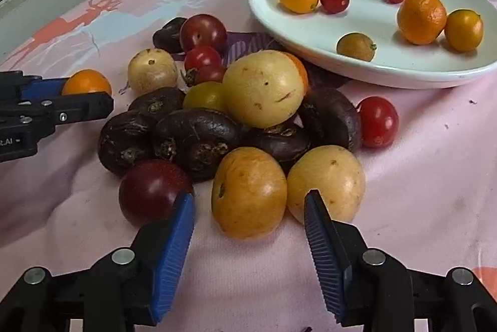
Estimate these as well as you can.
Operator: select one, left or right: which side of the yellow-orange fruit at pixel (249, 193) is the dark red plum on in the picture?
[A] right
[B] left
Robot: B
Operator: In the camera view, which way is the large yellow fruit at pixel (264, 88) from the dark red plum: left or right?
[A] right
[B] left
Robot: A
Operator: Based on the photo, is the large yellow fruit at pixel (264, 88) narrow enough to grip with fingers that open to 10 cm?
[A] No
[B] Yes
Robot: B
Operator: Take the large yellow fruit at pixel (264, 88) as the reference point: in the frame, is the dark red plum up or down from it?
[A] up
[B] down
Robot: B
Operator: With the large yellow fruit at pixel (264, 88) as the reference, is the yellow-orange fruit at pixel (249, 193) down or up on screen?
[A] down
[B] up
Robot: A
